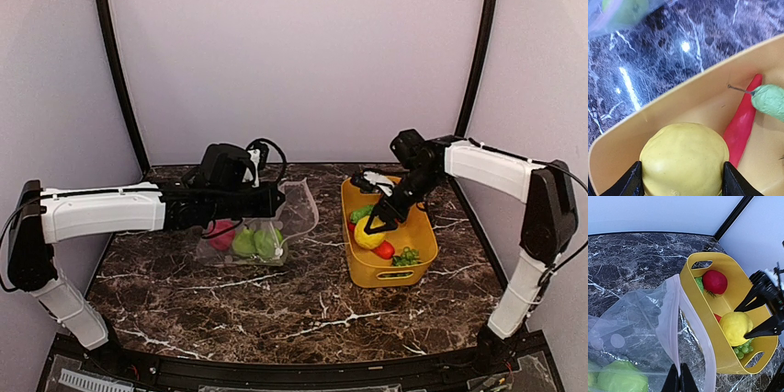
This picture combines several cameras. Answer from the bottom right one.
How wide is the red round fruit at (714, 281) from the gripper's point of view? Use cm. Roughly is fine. 8
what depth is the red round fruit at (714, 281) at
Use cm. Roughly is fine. 40
